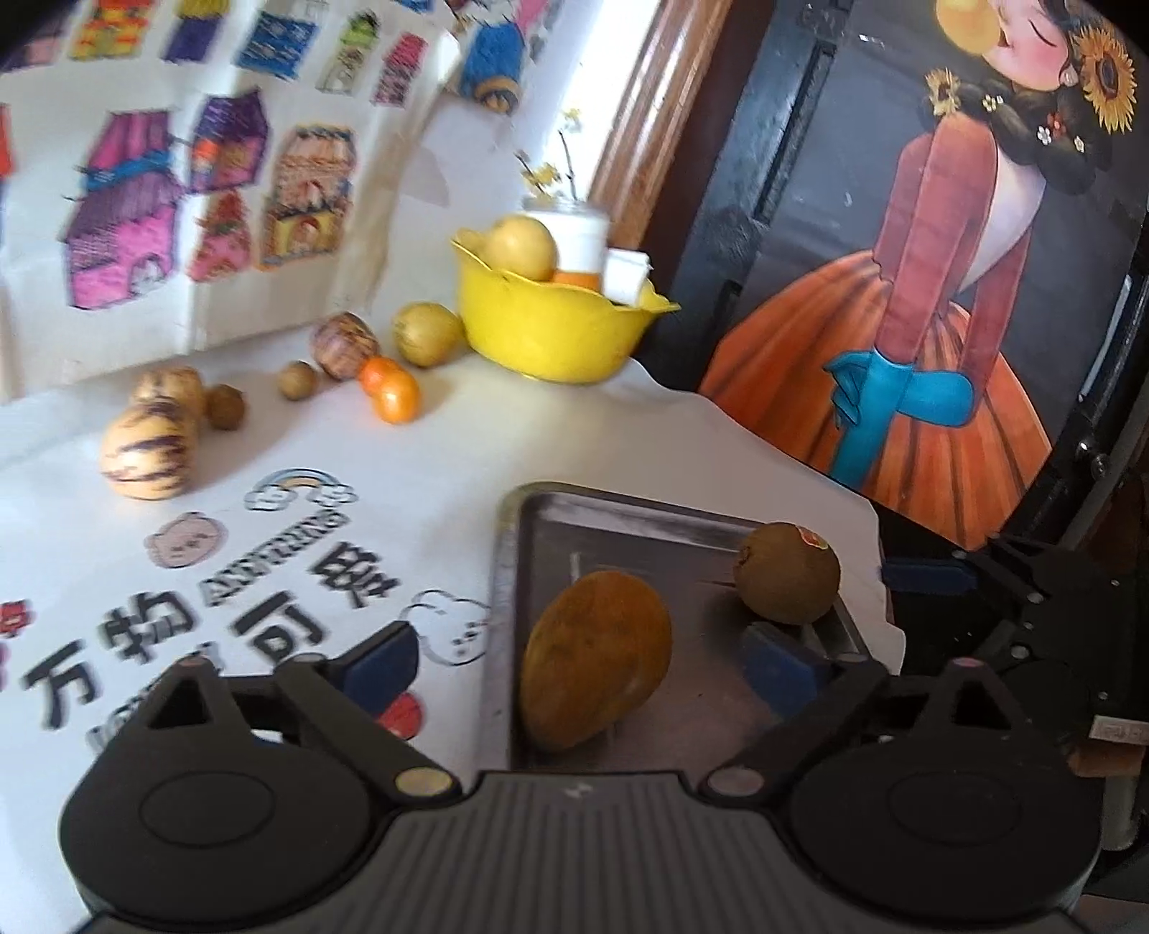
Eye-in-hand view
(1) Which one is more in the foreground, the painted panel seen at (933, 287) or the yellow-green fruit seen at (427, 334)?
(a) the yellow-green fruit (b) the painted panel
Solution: (a) the yellow-green fruit
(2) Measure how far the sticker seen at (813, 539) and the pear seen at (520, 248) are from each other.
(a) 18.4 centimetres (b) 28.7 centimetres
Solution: (b) 28.7 centimetres
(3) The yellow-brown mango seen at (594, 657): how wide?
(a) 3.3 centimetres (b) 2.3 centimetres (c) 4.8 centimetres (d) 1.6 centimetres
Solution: (c) 4.8 centimetres
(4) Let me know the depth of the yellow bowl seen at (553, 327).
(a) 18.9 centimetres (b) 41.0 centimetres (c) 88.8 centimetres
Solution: (b) 41.0 centimetres
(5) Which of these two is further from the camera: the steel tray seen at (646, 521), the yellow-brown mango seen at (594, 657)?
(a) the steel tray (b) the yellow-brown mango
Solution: (a) the steel tray
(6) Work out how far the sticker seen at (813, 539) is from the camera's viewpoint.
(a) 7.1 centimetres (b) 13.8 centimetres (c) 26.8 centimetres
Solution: (c) 26.8 centimetres
